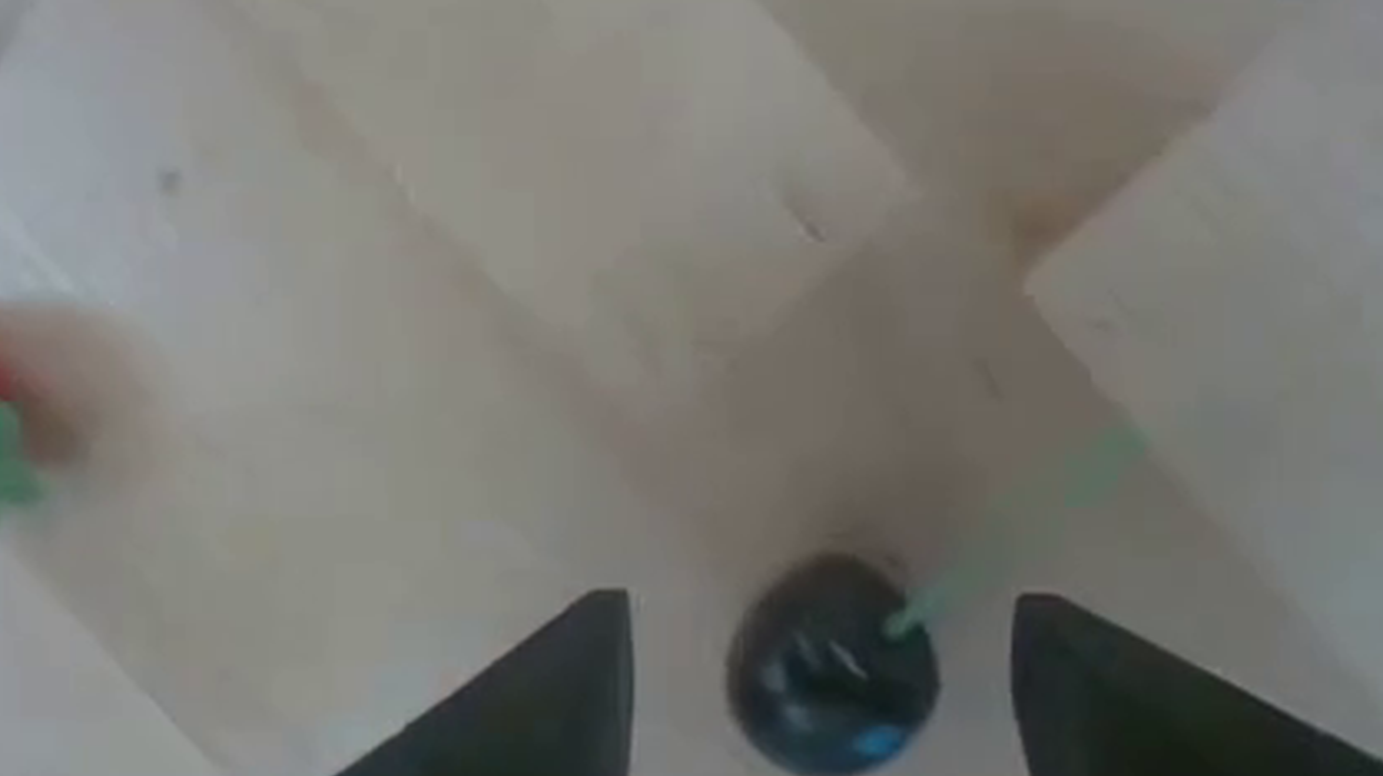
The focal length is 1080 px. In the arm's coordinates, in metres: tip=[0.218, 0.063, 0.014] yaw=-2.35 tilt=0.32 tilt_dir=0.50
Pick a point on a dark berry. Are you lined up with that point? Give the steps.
Dark berry: pixel (827, 668)
Where the gripper would land: (875, 590)
Offset right in the picture ≈ -0.004 m
Offset up in the picture ≈ -0.008 m
Picture right, in the arm's axes = (cos(yaw), sin(yaw)) = (cos(-2.35), sin(-2.35)) = (-0.703, -0.711)
Picture up, in the arm's axes = (-sin(yaw), cos(yaw)) = (0.711, -0.703)
Move = offset right × picture right + offset up × picture up = -0.004 × (-0.703, -0.711) + (-0.008) × (0.711, -0.703) = (-0.003, 0.008) m
Goal = tip + move = (0.218, 0.063) + (-0.003, 0.008) = (0.215, 0.071) m
Distance to move = √((-0.003)² + 0.008²) = 0.009 m
Lined up (within 0.02 m)? 0.009 < 0.02, so yes
